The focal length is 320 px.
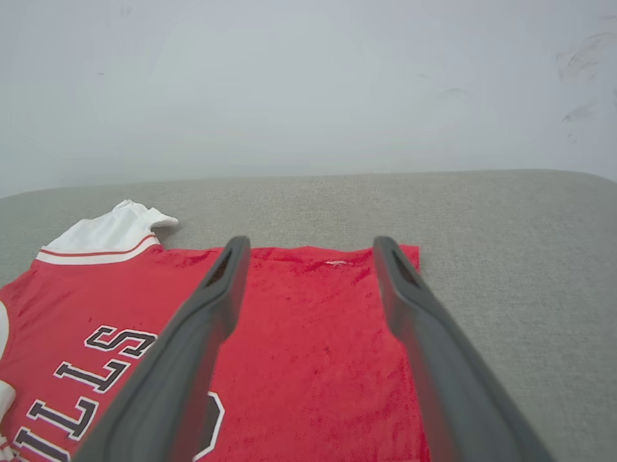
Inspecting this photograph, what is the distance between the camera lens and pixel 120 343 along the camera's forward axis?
0.271 metres

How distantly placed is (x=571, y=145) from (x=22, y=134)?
1162 millimetres

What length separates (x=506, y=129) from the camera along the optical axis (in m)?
0.544

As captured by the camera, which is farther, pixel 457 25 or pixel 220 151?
pixel 220 151

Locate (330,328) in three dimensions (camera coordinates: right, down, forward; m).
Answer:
(0.017, 0.080, 0.259)

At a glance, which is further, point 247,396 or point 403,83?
point 403,83

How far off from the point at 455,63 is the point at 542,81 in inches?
5.63

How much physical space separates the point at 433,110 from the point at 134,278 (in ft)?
1.727

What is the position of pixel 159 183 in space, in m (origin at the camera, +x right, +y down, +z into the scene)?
(-0.257, -0.082, 0.536)

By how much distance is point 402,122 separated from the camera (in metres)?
0.566

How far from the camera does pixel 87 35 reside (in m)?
0.550

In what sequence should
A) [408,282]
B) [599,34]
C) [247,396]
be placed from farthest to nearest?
1. [599,34]
2. [247,396]
3. [408,282]

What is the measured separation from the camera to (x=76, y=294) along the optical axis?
0.323 m

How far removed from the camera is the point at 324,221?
1.231ft

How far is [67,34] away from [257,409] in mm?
722

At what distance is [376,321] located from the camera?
0.258m

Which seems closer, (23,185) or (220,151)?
(220,151)

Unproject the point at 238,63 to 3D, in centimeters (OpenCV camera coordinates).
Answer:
(-12.4, -29.6, 54.4)

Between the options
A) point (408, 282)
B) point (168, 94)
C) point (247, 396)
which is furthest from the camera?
point (168, 94)

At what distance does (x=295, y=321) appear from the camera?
268 millimetres

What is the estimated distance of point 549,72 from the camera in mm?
479

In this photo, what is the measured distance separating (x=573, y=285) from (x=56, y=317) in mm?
484

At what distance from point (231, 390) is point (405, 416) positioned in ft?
0.406
